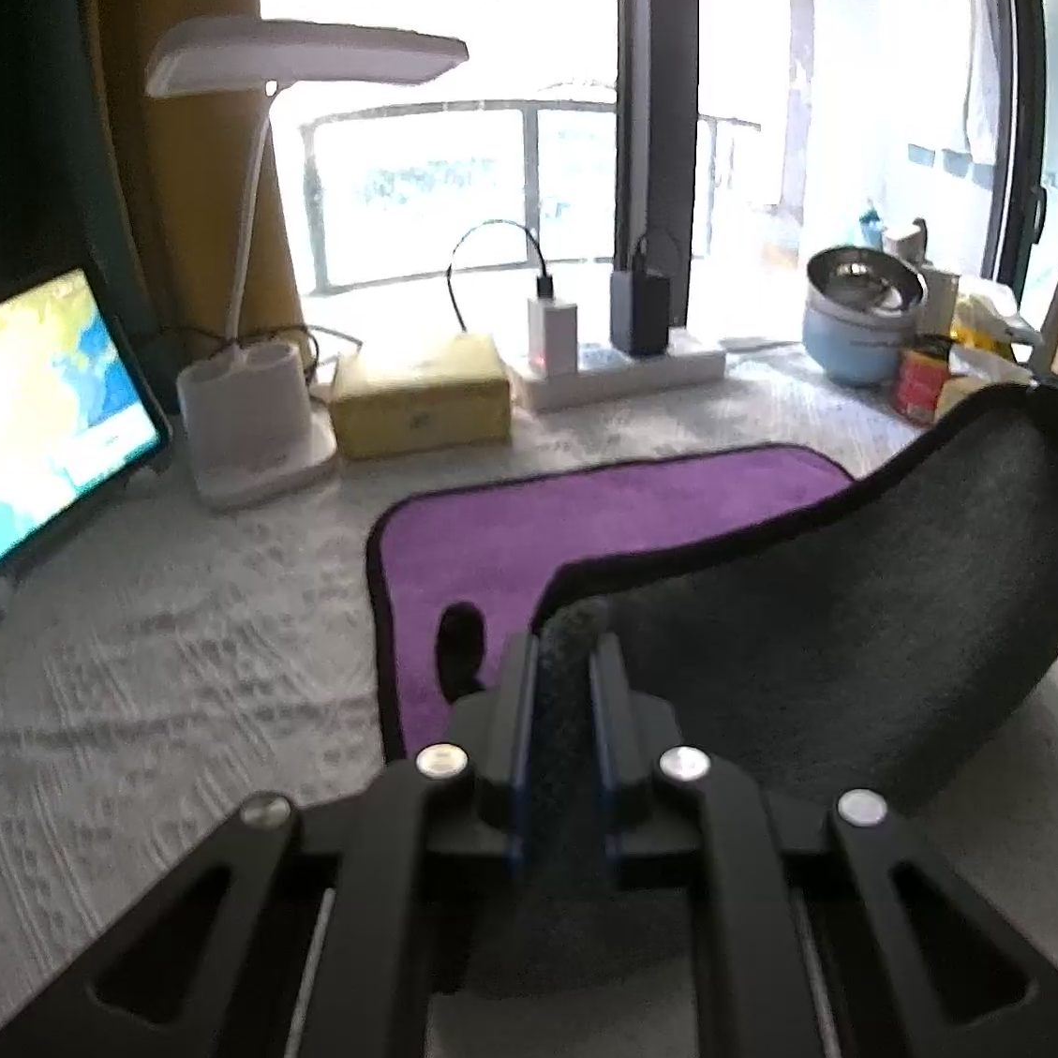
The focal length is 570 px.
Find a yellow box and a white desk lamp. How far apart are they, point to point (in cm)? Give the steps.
Yellow box: at (397, 401), depth: about 35.5 cm
White desk lamp: at (257, 443), depth: about 35.3 cm
Offset in the image plane: about 10.6 cm
Depth offset = 35.5 - 35.3 = 0.2 cm
Total distance = sqrt(offset in the image plane^2 + depth offset^2) = sqrt(10.6^2 + 0.2^2) = 10.6 cm
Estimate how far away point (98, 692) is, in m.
0.198
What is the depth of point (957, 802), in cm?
16.3
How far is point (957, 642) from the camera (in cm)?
13.6
